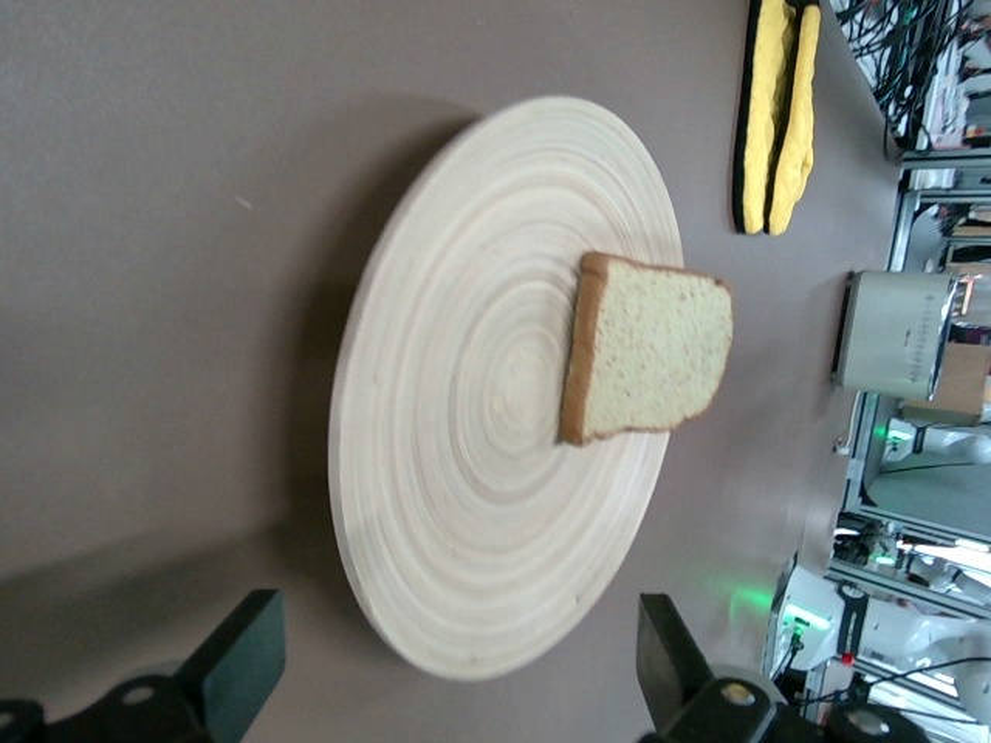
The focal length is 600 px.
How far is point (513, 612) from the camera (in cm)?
33.5
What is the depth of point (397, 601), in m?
0.254
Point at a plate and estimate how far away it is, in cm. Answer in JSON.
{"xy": [465, 403], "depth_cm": 30.0}
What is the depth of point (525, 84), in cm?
31.4
